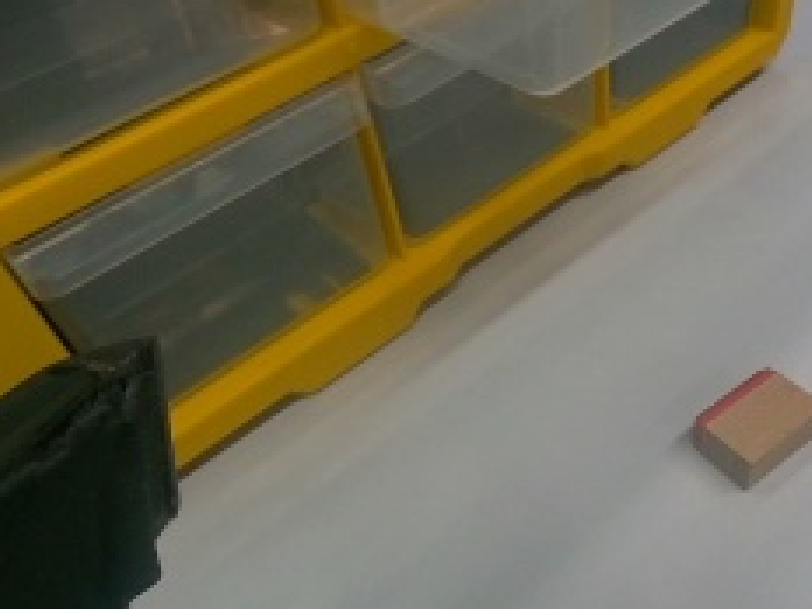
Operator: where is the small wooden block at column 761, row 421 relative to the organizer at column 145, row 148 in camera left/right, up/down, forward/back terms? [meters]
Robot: right: 0.184 meters, down: 0.080 meters and forward: 0.031 meters
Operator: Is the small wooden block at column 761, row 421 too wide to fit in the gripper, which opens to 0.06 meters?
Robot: no
